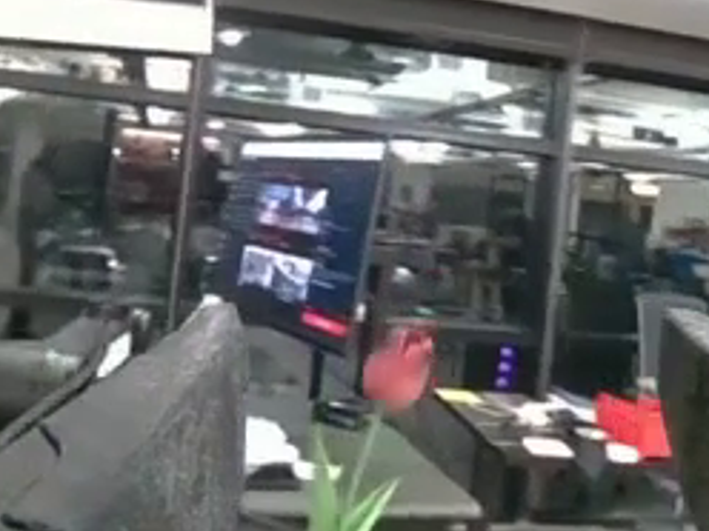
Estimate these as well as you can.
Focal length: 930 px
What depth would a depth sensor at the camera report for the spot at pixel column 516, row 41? 11.6 feet.
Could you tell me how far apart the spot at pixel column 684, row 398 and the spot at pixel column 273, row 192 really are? 4.9 feet.
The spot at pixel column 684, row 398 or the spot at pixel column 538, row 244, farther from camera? The spot at pixel column 538, row 244.
